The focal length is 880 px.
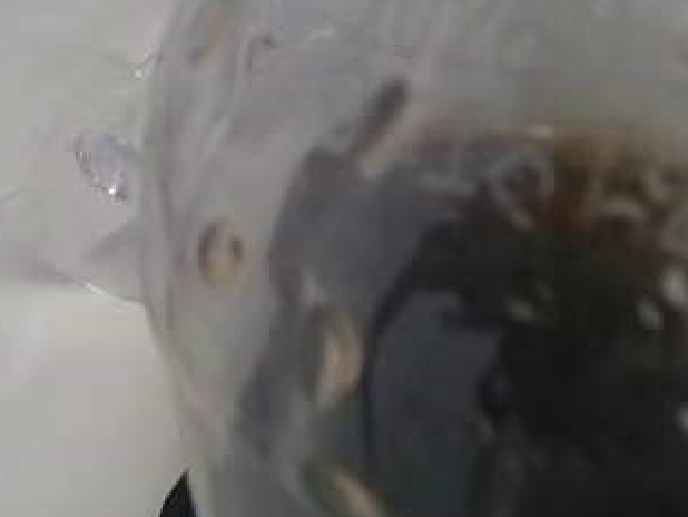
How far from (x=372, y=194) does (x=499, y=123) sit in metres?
0.046

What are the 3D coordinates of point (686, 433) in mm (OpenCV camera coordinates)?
(34, 18, 86)

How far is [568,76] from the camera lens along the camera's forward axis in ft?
0.586

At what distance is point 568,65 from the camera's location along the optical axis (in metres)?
0.180

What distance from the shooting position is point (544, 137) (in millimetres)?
160

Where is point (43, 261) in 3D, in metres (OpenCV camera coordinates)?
(-0.077, 0.001, 0.233)

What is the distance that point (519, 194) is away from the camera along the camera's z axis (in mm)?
136

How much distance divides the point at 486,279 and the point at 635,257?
39 mm

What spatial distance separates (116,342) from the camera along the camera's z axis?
0.211m

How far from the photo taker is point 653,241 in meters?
0.141

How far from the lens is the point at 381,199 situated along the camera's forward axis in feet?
0.421

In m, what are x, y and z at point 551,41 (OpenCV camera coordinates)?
(0.044, -0.047, 0.184)

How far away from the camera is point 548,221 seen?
0.426 feet

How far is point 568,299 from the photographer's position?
0.105m
